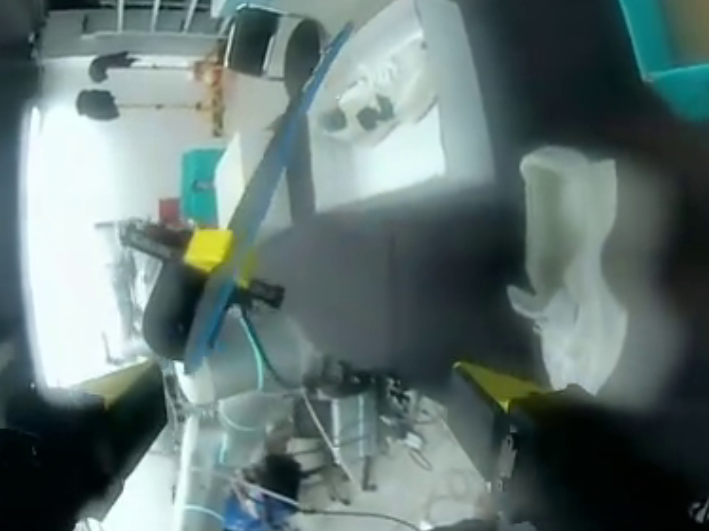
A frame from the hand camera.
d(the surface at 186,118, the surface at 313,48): 3.37 meters
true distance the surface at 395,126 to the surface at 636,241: 0.47 meters
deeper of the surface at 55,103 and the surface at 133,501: The surface at 133,501
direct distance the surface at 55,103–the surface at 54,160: 0.69 meters
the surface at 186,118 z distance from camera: 4.10 meters
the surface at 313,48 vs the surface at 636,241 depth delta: 1.00 meters
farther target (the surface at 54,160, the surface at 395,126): The surface at 54,160
